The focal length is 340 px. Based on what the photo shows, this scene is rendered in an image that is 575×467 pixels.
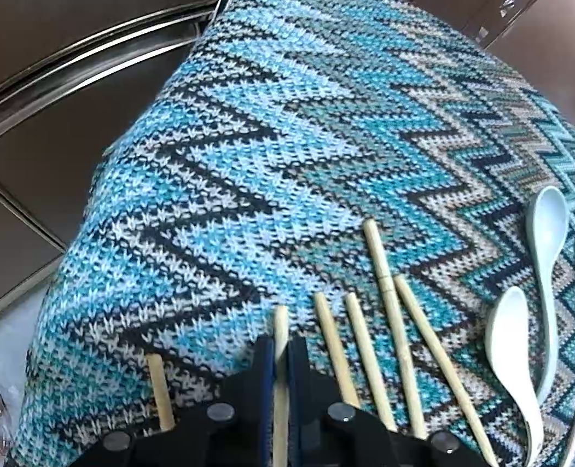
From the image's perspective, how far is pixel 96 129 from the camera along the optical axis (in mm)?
271

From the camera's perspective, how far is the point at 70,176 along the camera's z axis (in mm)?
305

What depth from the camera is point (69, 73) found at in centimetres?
19.5

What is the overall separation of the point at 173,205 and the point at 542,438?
0.26 metres

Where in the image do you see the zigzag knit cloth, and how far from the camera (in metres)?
[263, 120], 0.157 metres

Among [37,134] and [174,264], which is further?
[37,134]

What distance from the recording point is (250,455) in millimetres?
63

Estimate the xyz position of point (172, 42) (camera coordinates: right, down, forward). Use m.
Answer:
(-0.096, -0.165, 0.242)

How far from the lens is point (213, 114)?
0.15m

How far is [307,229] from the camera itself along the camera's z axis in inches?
5.73

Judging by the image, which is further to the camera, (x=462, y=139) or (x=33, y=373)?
(x=462, y=139)

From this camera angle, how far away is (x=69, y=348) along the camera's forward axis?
103mm

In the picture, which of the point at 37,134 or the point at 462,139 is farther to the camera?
the point at 37,134

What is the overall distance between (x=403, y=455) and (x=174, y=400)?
0.280 feet

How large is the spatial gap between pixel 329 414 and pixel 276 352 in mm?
52

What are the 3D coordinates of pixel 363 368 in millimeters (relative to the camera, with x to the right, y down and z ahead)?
(33, 58, 134)

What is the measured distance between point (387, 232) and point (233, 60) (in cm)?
12.2

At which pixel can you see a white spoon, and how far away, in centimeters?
(508, 355), 14.4 centimeters

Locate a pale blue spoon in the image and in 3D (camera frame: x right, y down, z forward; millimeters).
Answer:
(546, 240), at (179, 1, 181)

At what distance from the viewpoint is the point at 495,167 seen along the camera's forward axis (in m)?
0.20
